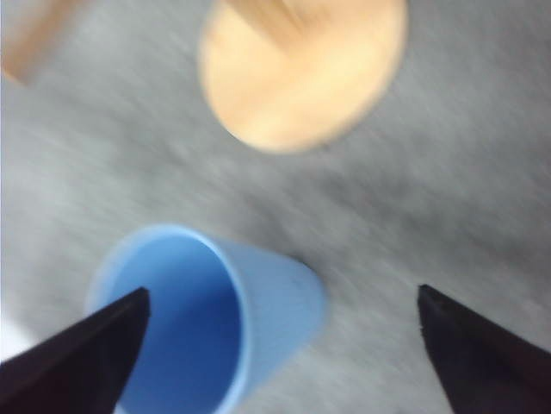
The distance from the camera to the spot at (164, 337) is 8 inches.
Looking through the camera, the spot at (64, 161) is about 14 inches away.
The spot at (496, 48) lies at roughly 8 inches from the camera.
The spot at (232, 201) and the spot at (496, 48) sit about 7 inches from each other.
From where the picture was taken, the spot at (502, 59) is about 8 inches away.
